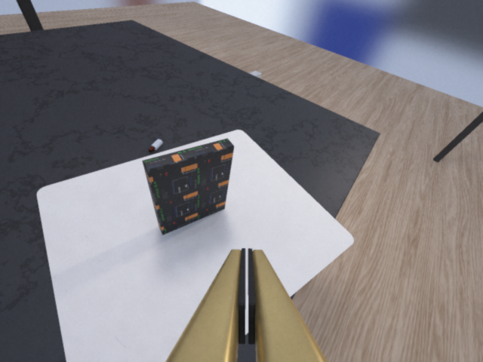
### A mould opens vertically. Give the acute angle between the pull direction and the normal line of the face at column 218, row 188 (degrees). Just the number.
90

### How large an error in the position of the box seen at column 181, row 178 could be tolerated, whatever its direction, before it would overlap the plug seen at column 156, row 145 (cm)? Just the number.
17.2

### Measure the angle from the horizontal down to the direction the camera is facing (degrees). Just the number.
47

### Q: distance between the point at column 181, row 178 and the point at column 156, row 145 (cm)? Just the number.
22.7

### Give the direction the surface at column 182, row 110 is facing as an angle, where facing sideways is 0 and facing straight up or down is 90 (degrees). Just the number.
90

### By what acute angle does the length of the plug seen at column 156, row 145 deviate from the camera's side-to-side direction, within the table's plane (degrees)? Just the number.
71

